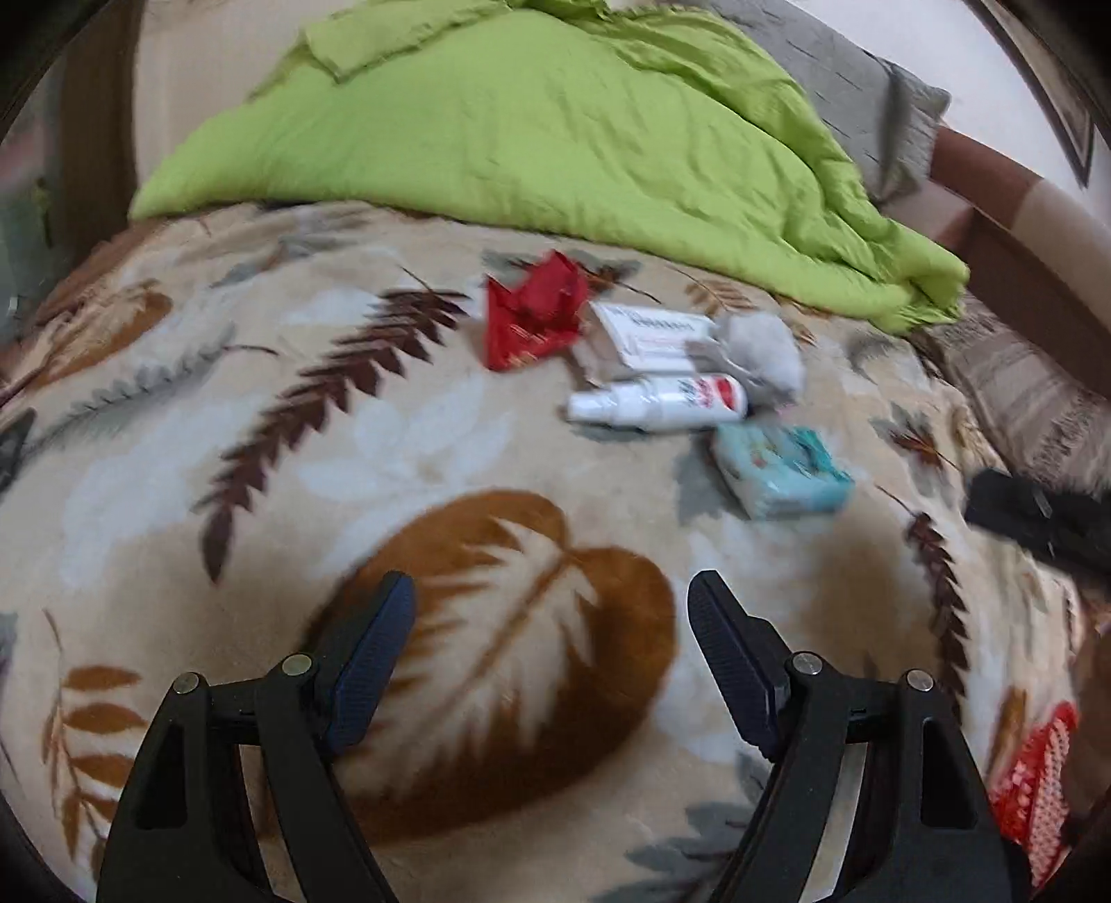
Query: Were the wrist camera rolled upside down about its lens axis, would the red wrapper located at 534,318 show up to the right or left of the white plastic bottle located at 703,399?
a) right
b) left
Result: a
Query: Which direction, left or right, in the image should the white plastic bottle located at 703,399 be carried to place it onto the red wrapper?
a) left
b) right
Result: a
